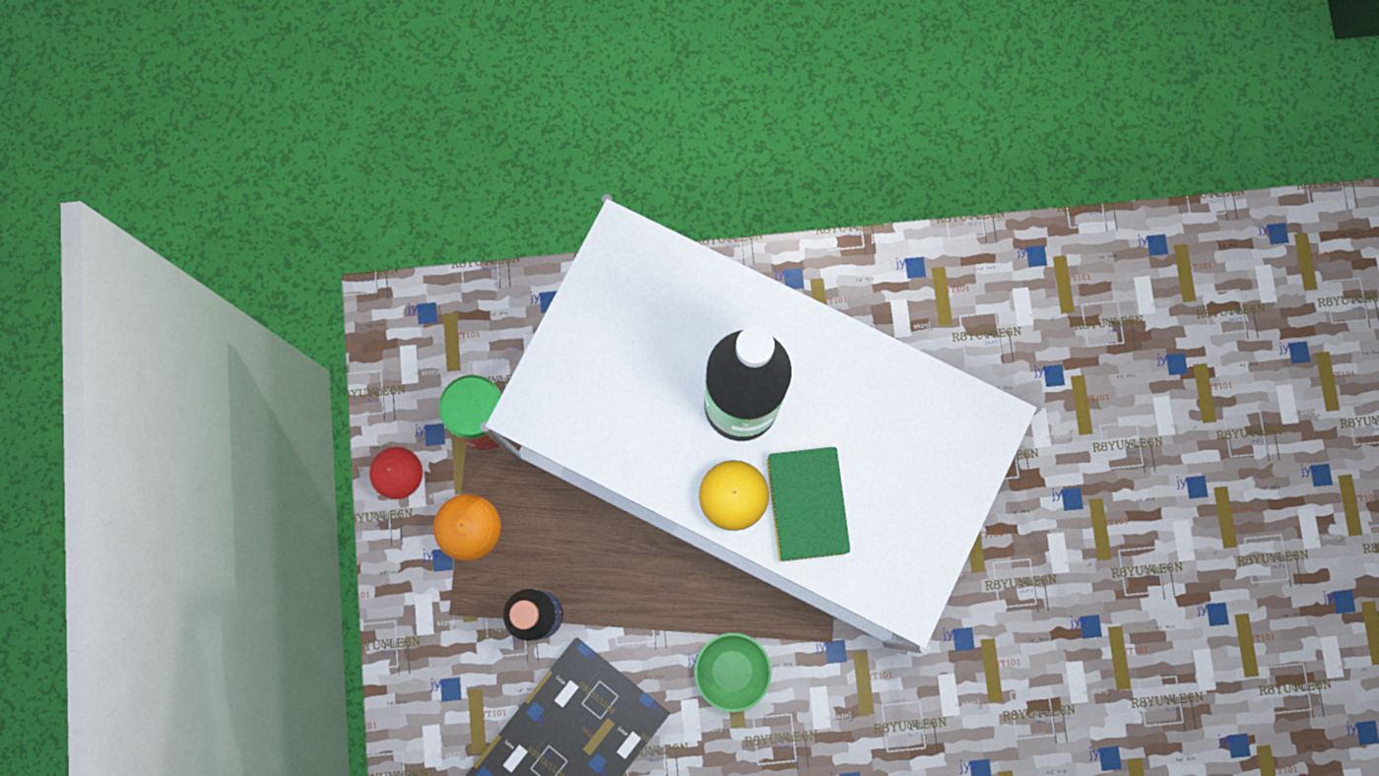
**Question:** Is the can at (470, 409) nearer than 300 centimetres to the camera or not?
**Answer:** yes

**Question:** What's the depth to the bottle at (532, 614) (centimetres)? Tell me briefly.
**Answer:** The bottle at (532, 614) lies at roughly 142 centimetres from the camera.

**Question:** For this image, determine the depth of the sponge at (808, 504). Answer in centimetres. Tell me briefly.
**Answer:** The sponge at (808, 504) sits 129 centimetres from the camera.

